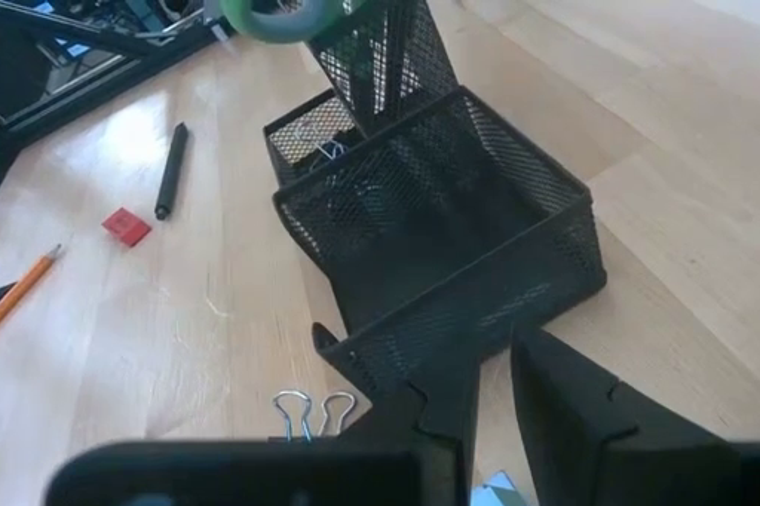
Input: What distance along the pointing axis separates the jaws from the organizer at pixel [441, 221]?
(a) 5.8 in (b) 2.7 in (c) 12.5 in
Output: a
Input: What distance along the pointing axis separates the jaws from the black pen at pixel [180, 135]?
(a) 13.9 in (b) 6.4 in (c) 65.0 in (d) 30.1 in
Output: a
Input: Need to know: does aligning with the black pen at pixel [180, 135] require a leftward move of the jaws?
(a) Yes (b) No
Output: a
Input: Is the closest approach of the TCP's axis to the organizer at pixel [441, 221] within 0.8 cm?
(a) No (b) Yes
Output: a
